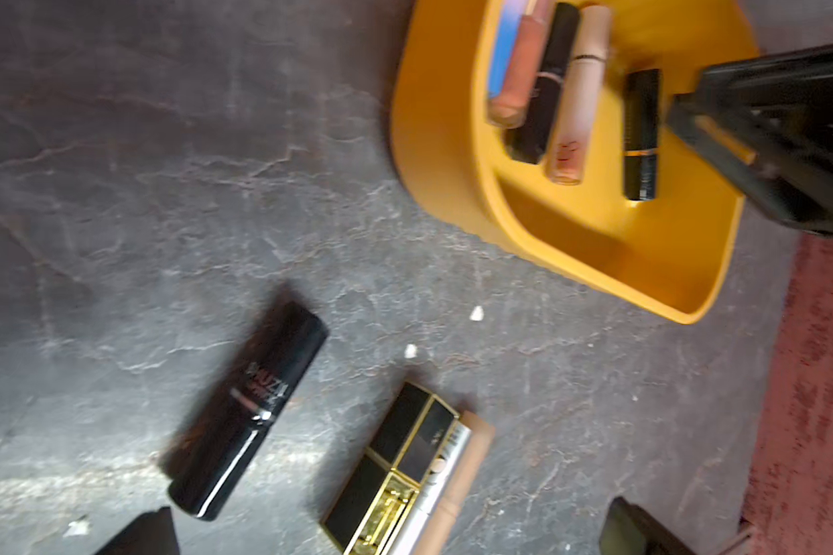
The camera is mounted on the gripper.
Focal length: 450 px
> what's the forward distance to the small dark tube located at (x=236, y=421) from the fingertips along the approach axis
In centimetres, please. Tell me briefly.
Close to 5.9 cm.
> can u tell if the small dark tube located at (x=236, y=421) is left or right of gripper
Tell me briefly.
Should be left.
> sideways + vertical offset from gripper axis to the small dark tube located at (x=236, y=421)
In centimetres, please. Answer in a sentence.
Shift 5.5 cm to the left and 2.8 cm down.
